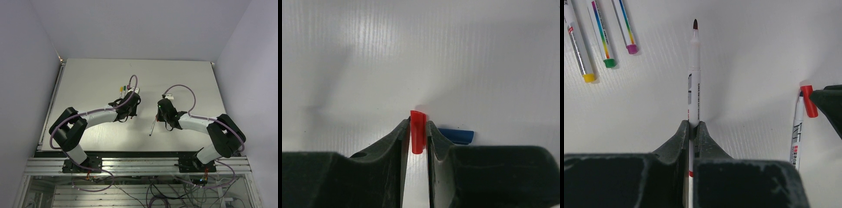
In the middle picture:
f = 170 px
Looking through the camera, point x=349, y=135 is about 0.185 m away.
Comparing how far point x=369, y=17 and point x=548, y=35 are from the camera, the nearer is point x=548, y=35.
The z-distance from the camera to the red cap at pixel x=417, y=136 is 0.162 m.
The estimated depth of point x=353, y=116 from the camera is 0.182 m.
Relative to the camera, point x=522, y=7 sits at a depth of 0.139 m.
